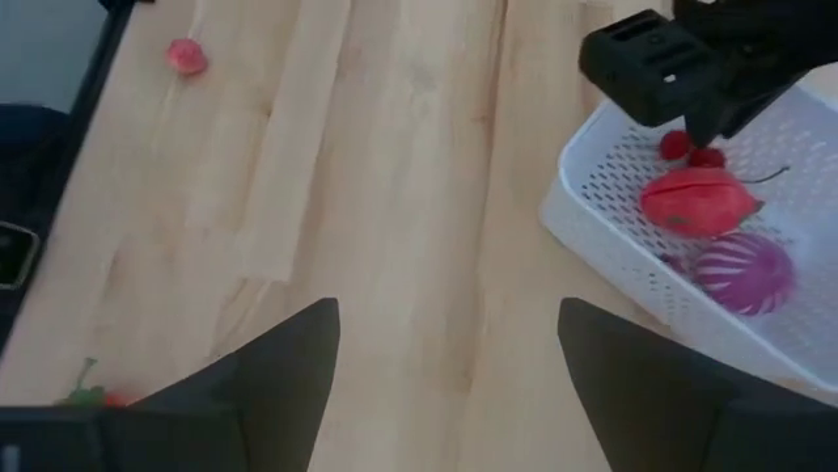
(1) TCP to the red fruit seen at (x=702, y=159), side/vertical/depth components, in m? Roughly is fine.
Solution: 0.20 m right, 0.00 m up and 0.22 m forward to get there.
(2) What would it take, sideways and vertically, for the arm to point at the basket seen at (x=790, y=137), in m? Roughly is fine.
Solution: Move 0.23 m right and 0.02 m up.
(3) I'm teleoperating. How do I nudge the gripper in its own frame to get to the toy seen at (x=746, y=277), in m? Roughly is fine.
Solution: The hand-frame displacement from the fingertips to the toy seen at (x=746, y=277) is 0.20 m right, 0.06 m down and 0.14 m forward.
